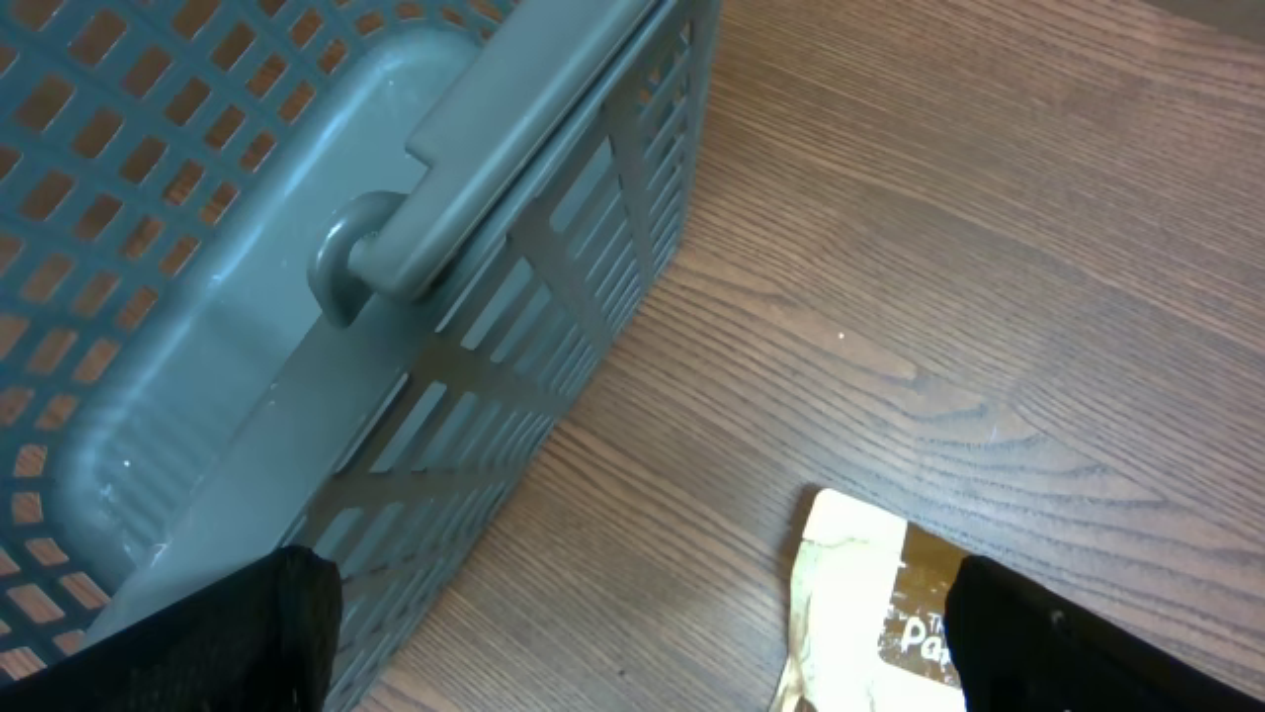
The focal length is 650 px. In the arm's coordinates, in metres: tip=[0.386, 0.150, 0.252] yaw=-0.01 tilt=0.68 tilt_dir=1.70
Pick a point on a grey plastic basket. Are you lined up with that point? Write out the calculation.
Grey plastic basket: pixel (344, 256)
Spot straight below the gripper: (684, 523)
Offset right in the picture ≈ -0.037 m
Offset up in the picture ≈ 0.045 m
Picture right, in the arm's axes = (cos(yaw), sin(yaw)) = (cos(-0.01), sin(-0.01)) = (1.000, -0.010)
Picture up, in the arm's axes = (-sin(yaw), cos(yaw)) = (0.010, 1.000)
Move = offset right · picture right + offset up · picture up = -0.037 · (1.000, -0.010) + 0.045 · (0.010, 1.000) = (-0.037, 0.045) m
Target = tip + move = (0.386, 0.150) + (-0.037, 0.045) = (0.349, 0.195) m
Distance to move = √((-0.037)² + 0.045²) = 0.058 m
Lined up (within 0.02 m)? 0.058 ≥ 0.02, so no
